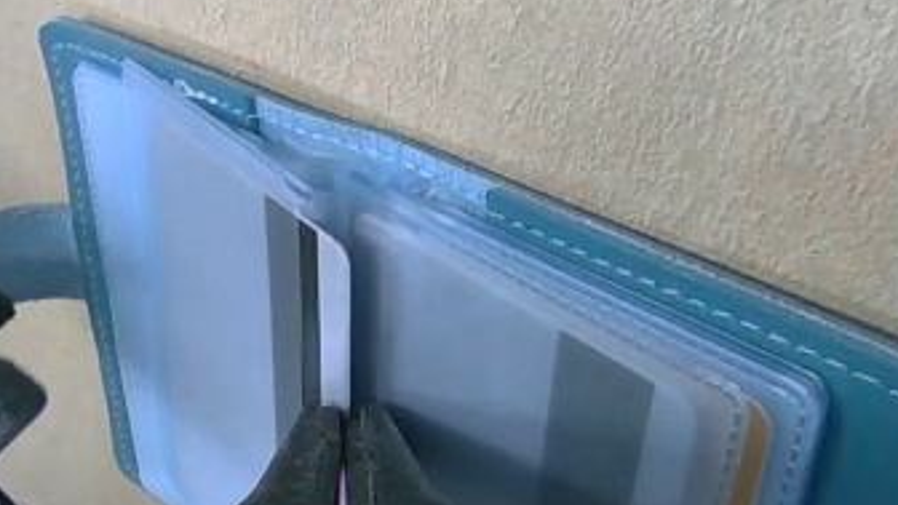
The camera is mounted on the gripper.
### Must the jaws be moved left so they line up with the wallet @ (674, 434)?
no

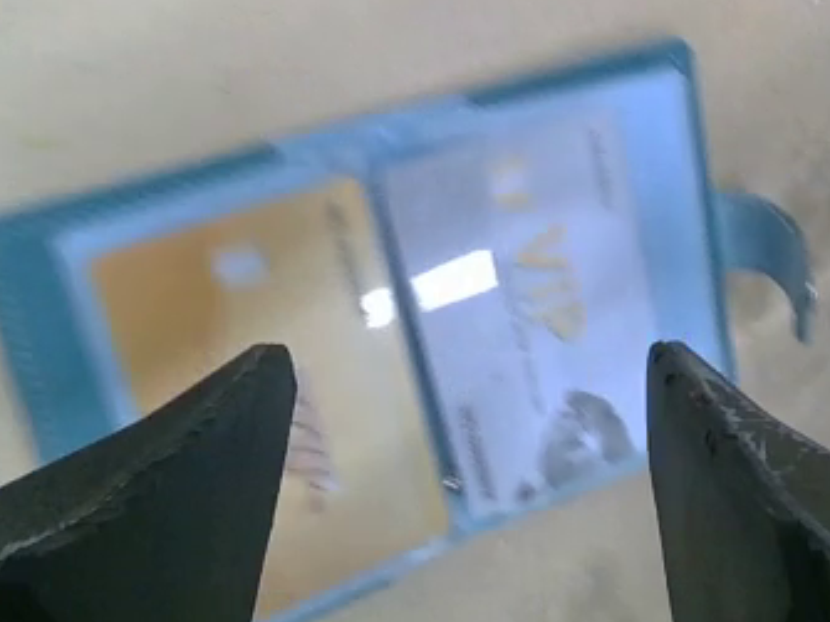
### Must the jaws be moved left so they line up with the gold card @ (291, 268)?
yes

